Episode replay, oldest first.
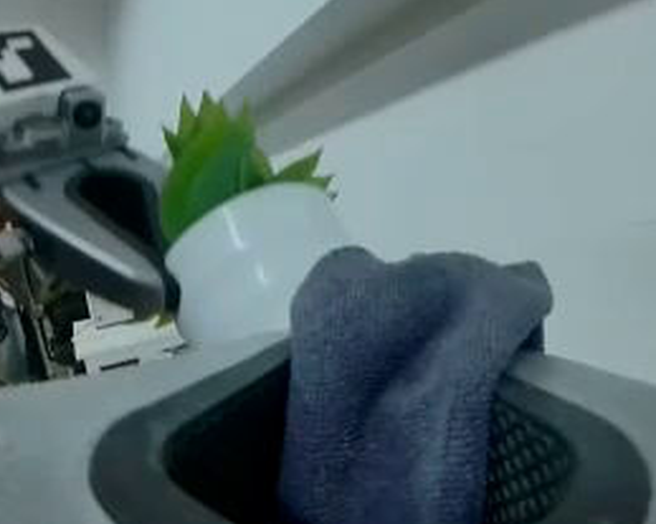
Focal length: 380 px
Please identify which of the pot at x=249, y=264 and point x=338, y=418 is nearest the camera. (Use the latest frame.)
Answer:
point x=338, y=418
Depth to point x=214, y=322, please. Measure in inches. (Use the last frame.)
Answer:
6 inches
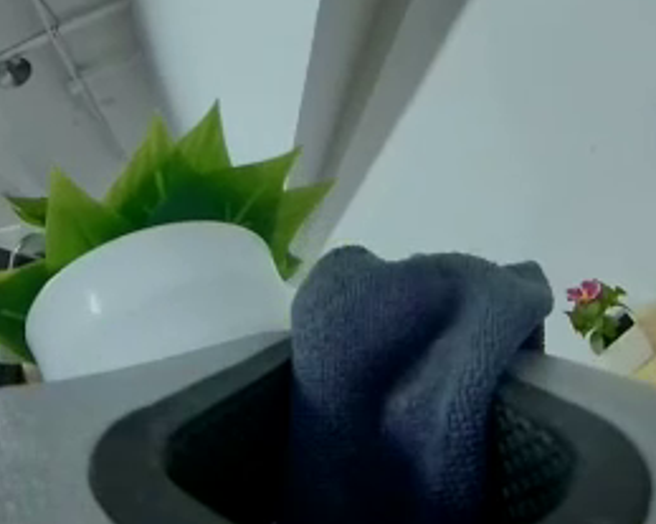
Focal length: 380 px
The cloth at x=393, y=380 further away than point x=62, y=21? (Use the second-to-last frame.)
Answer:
no
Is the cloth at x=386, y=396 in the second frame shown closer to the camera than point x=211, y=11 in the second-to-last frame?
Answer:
yes
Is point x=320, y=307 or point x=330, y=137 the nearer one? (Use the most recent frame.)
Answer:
point x=320, y=307
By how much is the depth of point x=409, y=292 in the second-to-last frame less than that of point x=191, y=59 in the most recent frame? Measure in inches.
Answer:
48 inches
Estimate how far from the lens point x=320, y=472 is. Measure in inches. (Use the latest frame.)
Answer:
3 inches
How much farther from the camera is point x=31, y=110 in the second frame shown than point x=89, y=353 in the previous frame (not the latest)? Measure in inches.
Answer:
28 inches
